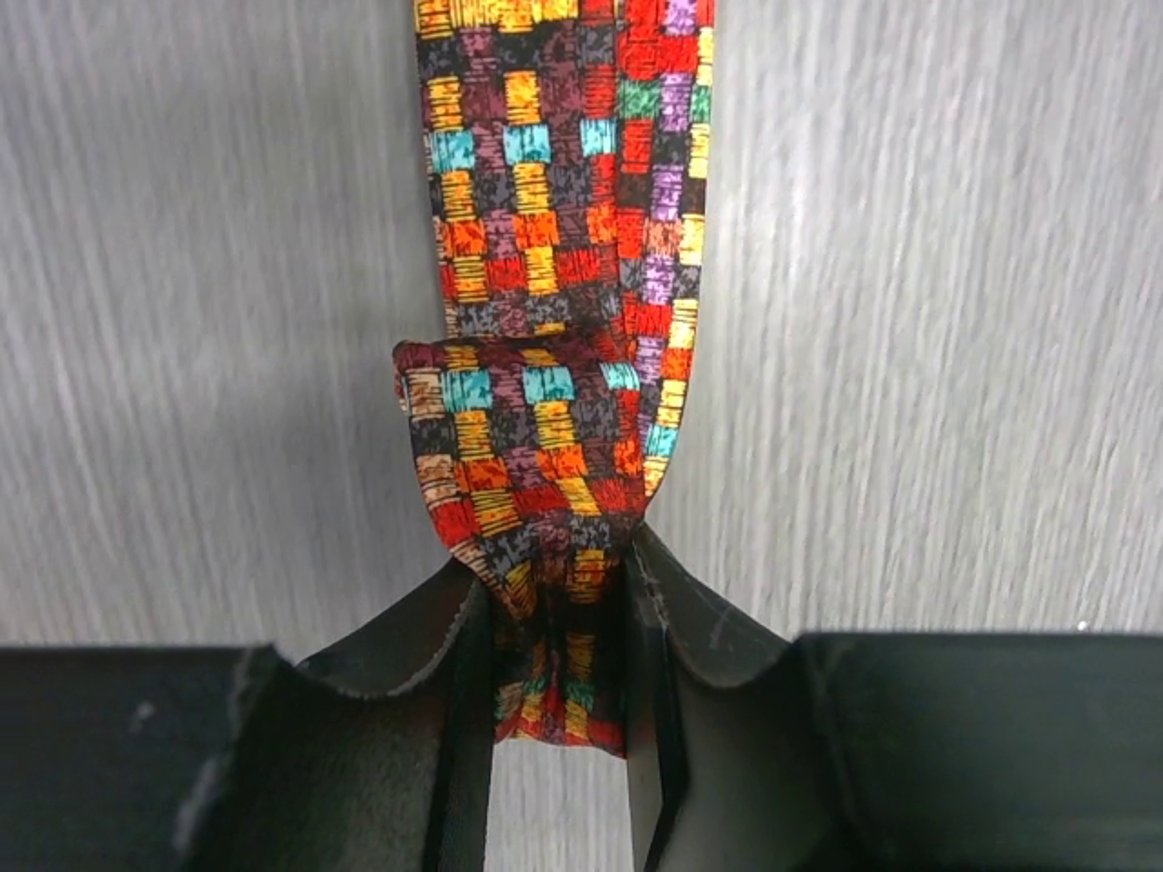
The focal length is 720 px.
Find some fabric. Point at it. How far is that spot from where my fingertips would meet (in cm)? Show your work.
Where the fingertips would meet: at (567, 527), depth: about 14.9 cm
Fabric: at (567, 108), depth: about 12.1 cm
Forward = object depth - fingertip depth = 12.1 - 14.9 = -2.8 cm
Right of the fingertips: about 0.1 cm
Down from the fingertips: about -7.5 cm
Distance = sqrt(forward^2 + right^2 + down^2) = sqrt((-2.8)^2 + 0.1^2 + (-7.5)^2) = 8.0 cm
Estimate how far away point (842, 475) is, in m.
0.155
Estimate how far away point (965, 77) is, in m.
0.131
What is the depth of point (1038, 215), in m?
0.140
